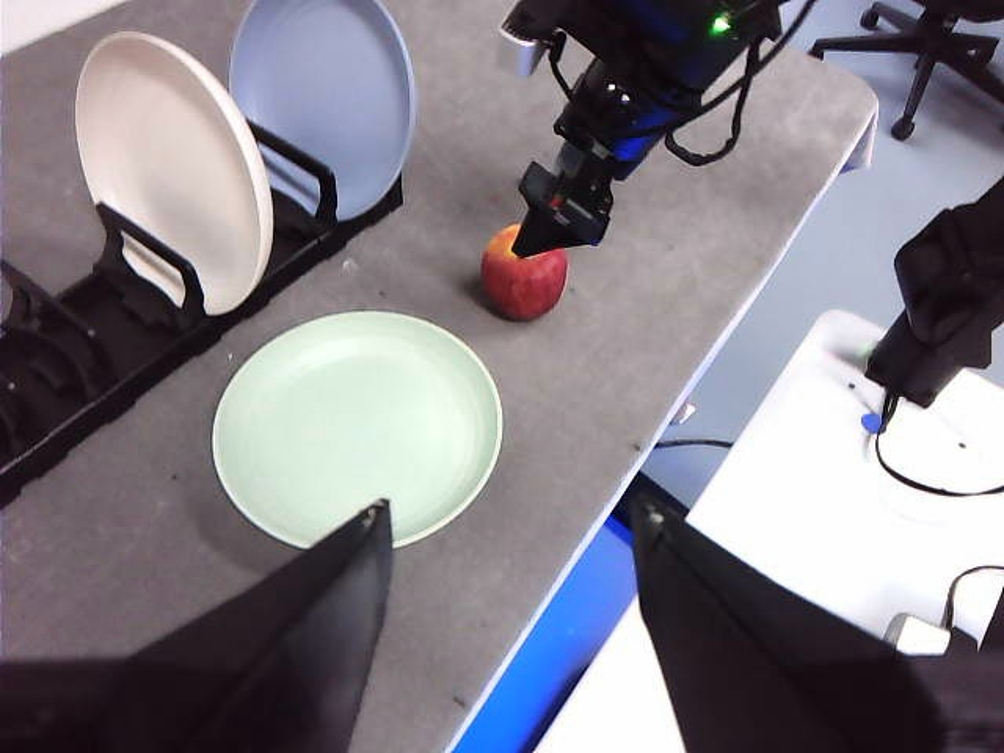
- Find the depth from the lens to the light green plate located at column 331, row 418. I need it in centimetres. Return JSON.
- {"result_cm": 52.4}
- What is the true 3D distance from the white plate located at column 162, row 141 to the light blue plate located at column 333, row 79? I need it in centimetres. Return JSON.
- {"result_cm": 15.0}
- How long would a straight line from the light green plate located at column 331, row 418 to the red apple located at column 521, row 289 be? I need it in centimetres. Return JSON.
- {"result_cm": 17.6}
